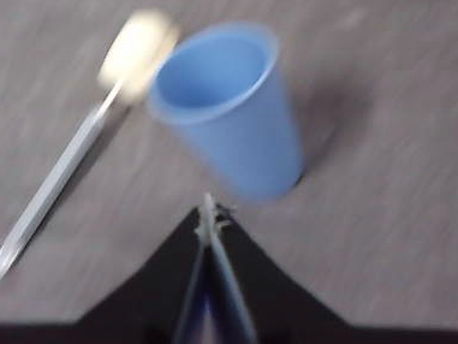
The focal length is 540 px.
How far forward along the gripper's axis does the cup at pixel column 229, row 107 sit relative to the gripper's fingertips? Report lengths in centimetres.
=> 16.5 centimetres
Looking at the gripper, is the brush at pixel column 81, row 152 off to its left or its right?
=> left
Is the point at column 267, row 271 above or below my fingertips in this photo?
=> below
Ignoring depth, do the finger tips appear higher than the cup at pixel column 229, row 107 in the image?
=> no
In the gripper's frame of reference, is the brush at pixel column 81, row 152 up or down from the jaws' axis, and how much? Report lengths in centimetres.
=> 13.5 centimetres down
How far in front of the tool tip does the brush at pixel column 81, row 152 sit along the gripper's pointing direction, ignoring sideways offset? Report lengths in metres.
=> 0.329 metres
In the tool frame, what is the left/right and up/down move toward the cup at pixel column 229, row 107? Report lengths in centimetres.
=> 1.1 centimetres to the right; 3.1 centimetres down
